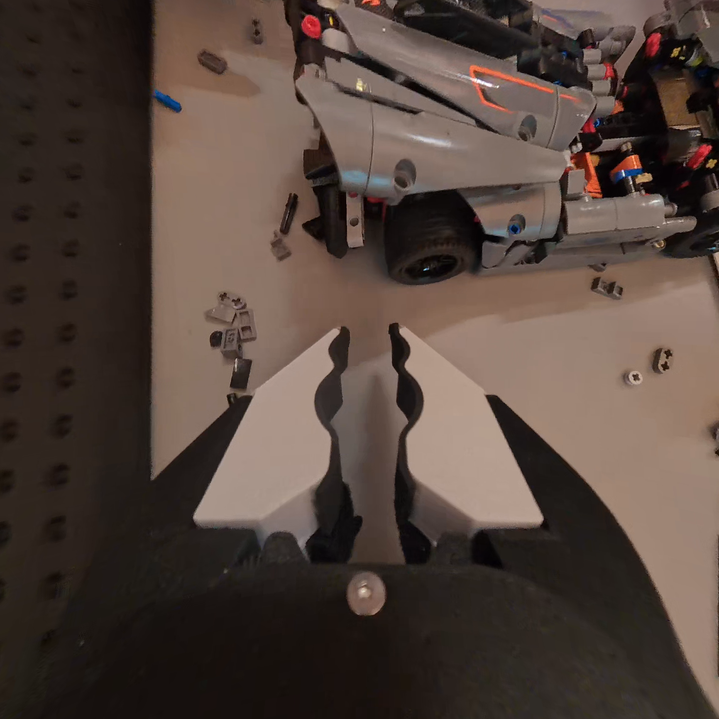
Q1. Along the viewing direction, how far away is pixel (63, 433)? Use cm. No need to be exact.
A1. approximately 15cm

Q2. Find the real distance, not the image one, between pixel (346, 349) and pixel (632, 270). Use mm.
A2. approximately 185mm

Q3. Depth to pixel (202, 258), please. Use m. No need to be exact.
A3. approximately 0.19m

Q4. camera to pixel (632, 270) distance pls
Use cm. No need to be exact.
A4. approximately 19cm

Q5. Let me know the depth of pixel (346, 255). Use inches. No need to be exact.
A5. approximately 8in

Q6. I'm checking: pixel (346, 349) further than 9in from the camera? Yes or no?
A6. no

